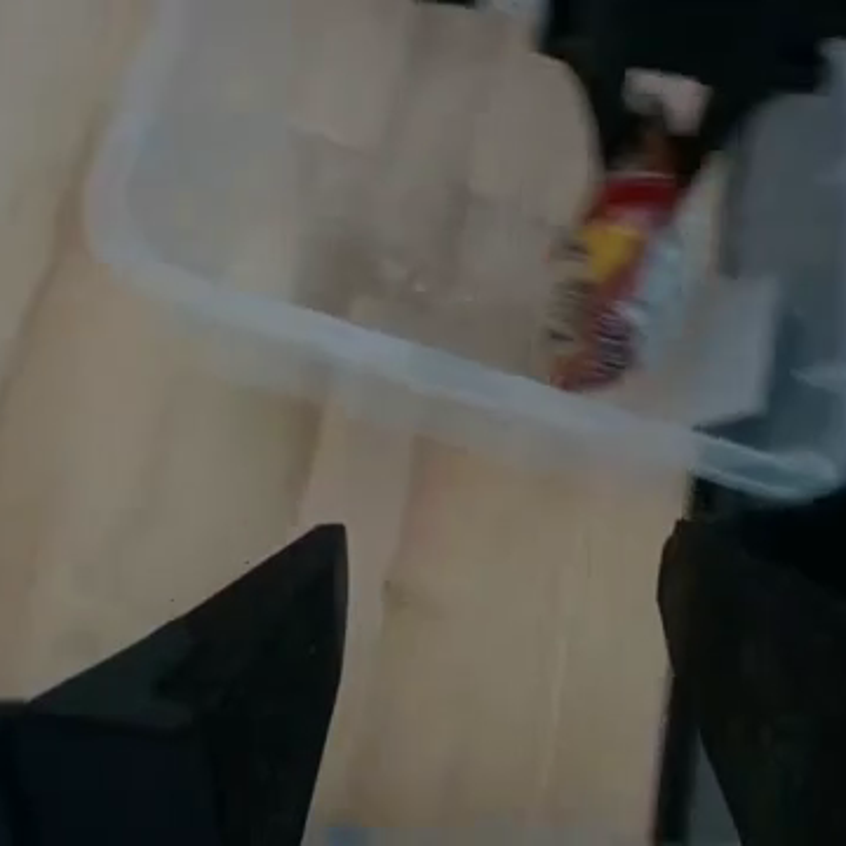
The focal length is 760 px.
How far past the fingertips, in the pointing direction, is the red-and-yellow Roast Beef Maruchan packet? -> around 18.4cm
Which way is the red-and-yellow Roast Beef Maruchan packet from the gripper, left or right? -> right
